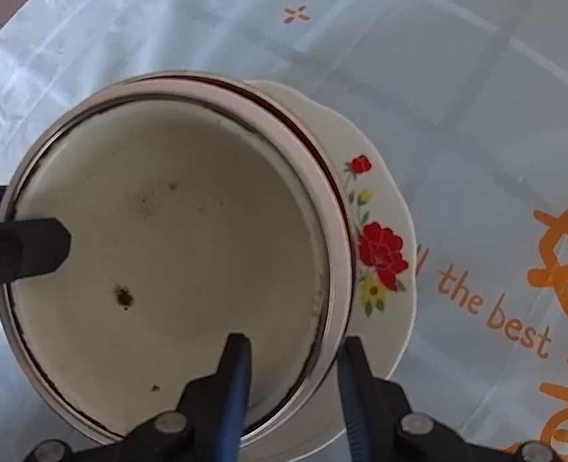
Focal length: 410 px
Please tell me the depth of the point at (31, 160) as seen from the camera.
Answer: around 11.4 cm
Please tell me the depth of the point at (94, 189) as seen from the camera.
Answer: around 13.1 cm
Please tell me the depth of the point at (201, 272) as seen from the camera.
Answer: around 14.5 cm
Please tell me the depth of the point at (332, 37) as seen from the camera.
Answer: around 23.9 cm
